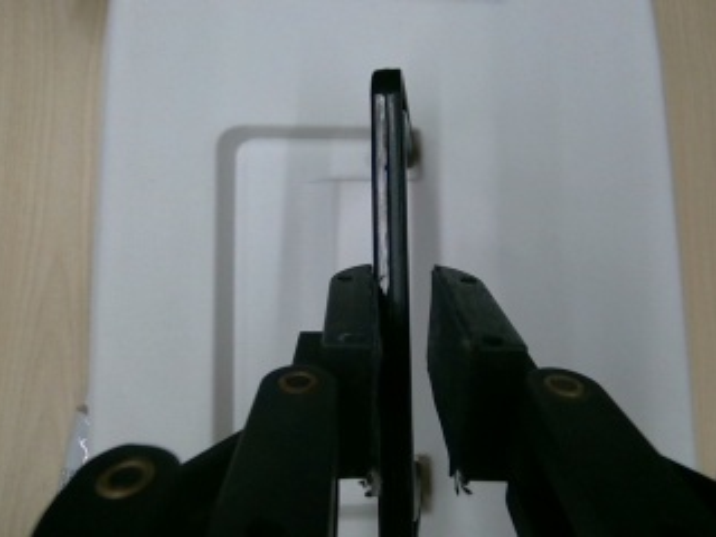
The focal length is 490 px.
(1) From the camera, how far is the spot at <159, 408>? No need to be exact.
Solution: 4 in.
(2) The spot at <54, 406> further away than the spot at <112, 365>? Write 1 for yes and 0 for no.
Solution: 1
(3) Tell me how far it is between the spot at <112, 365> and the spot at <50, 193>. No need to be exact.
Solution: 8 in.
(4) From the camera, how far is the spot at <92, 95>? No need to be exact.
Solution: 11 in.
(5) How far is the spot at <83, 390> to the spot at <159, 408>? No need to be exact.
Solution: 7 in.
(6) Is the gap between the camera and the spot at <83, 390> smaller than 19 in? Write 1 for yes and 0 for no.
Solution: 1
